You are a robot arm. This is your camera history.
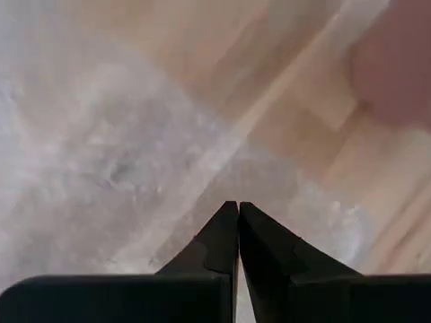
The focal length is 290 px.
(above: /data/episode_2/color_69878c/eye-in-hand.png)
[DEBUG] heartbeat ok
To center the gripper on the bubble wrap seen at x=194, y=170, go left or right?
Left.
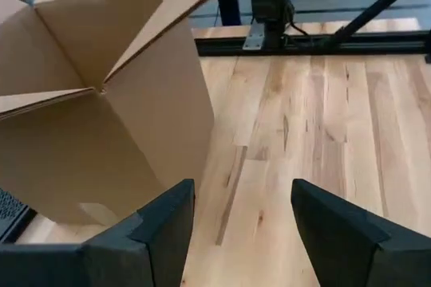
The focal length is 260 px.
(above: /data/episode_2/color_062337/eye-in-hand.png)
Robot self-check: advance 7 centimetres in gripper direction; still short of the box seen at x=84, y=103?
Yes.
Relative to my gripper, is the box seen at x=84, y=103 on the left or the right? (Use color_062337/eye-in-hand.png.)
Left.
